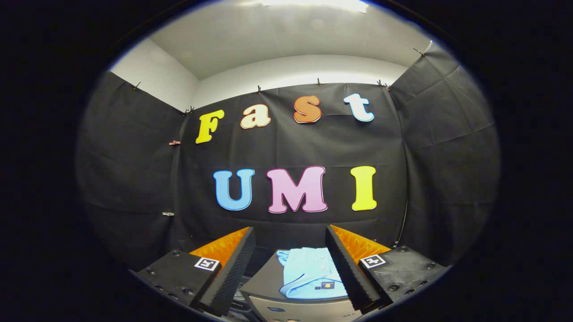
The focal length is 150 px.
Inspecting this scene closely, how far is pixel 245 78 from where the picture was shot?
5.122ft

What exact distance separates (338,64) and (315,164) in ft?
5.43

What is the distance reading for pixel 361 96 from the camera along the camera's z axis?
0.88 m

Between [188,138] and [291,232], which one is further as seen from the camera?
[188,138]

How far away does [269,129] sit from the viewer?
955mm

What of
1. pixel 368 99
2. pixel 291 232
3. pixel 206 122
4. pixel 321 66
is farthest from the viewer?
pixel 321 66

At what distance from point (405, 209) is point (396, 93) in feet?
3.12

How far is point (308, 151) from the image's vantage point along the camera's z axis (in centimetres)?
87.5

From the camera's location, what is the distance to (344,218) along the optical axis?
75.0 cm

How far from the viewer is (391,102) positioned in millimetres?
807

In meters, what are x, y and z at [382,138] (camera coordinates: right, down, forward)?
(0.598, -0.213, 0.797)

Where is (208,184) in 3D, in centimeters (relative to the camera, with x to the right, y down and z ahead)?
(-59.7, 14.9, 94.4)

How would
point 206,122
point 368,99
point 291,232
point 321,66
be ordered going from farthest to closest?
1. point 321,66
2. point 206,122
3. point 368,99
4. point 291,232

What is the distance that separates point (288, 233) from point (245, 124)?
90.2 centimetres

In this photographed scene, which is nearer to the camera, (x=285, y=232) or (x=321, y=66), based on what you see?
(x=285, y=232)

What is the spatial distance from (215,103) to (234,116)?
364 mm

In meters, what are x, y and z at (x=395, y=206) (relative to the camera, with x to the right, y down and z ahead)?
(0.641, 0.279, 0.701)

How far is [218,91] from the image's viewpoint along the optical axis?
1599 mm

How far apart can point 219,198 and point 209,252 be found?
94.6 cm

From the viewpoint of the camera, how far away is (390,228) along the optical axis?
67.4cm

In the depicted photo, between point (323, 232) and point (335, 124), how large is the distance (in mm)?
761

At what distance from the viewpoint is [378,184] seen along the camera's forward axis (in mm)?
752

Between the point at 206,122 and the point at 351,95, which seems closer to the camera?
the point at 351,95
